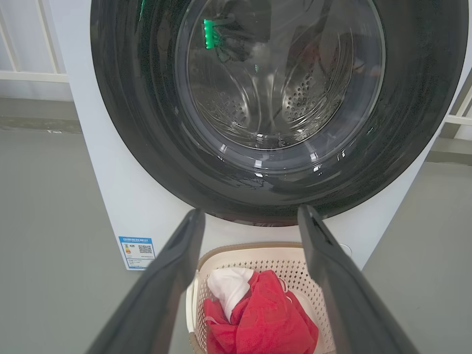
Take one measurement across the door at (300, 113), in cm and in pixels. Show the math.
Real span ≈ 46.6 cm
Edge pixels: (108, 113), (446, 113)
Span in the image = 446 − 108 = 338 px
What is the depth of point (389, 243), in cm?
69.7
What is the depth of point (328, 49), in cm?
33.0
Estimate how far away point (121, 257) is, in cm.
55.3
